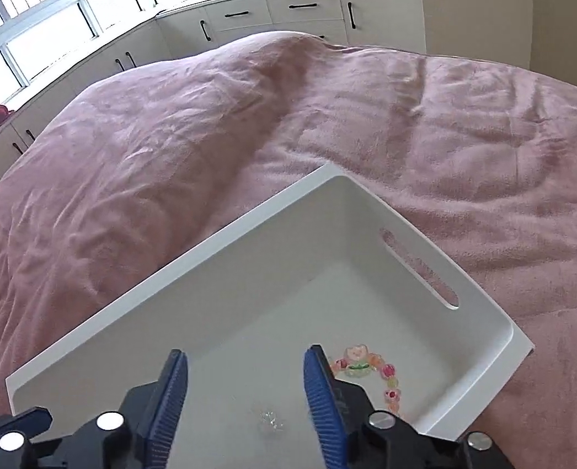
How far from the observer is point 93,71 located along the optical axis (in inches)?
52.88

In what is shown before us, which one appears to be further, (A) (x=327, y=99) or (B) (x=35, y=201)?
(B) (x=35, y=201)

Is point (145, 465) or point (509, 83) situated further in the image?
point (509, 83)

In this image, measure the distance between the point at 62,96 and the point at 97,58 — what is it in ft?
0.96

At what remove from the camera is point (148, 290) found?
194 mm

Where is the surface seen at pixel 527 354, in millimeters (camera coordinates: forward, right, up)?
(145, 135, -60)

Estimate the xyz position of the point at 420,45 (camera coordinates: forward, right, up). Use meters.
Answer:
(1.235, 0.594, 0.827)

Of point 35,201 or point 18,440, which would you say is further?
point 35,201

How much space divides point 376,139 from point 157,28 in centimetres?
185.1

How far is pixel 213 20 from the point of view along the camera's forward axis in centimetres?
151.5

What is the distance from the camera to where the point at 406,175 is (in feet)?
1.22

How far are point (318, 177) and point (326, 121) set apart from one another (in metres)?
0.23

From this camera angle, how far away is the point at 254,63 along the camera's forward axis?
53.1cm

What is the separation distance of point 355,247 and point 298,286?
0.197ft

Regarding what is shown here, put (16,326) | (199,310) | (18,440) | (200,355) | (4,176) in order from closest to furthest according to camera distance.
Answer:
(18,440)
(199,310)
(200,355)
(16,326)
(4,176)

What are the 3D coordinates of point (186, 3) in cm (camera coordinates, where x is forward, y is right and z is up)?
(155.4, -52.3, 134.5)

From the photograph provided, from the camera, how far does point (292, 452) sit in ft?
0.69

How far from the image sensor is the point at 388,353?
250mm

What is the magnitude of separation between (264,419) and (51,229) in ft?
1.48

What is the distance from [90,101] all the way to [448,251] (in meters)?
0.93

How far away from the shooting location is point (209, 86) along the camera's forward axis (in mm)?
503

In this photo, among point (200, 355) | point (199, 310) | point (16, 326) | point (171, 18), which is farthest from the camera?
point (171, 18)

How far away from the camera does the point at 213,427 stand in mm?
228
